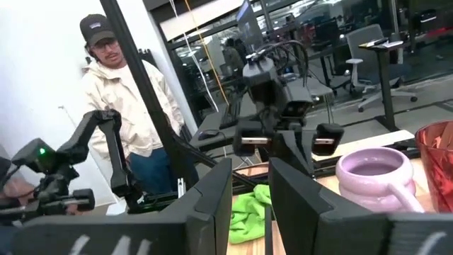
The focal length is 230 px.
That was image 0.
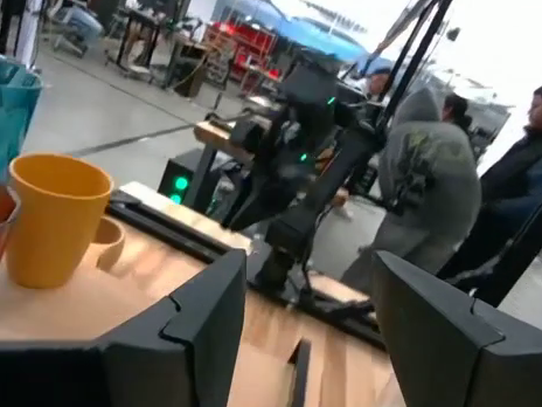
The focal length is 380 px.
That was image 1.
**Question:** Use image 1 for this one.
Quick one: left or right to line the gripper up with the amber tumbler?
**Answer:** left

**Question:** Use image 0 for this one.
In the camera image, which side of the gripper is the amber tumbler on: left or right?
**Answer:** right

